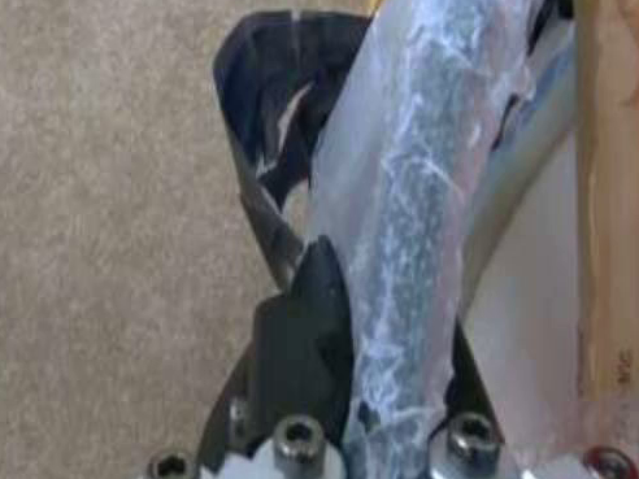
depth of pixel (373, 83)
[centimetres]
11.6 centimetres

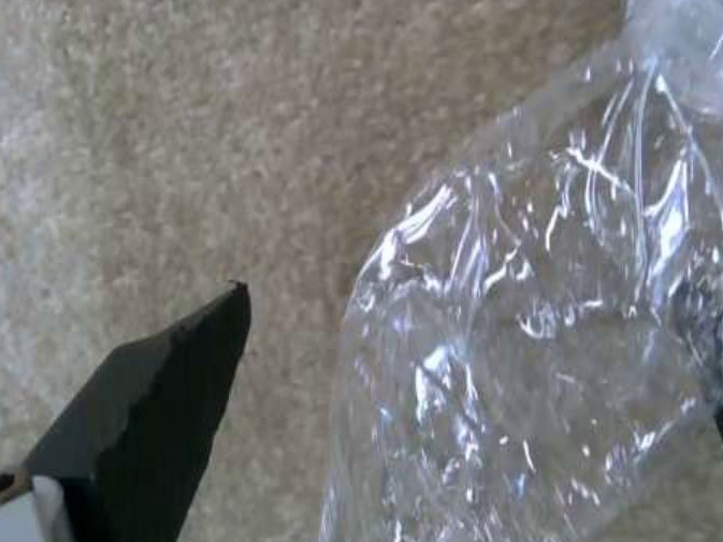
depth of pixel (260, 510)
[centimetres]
17.4 centimetres

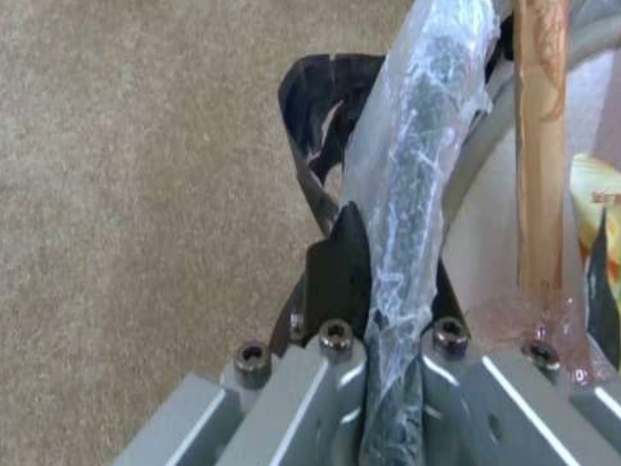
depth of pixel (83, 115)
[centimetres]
48.0 centimetres

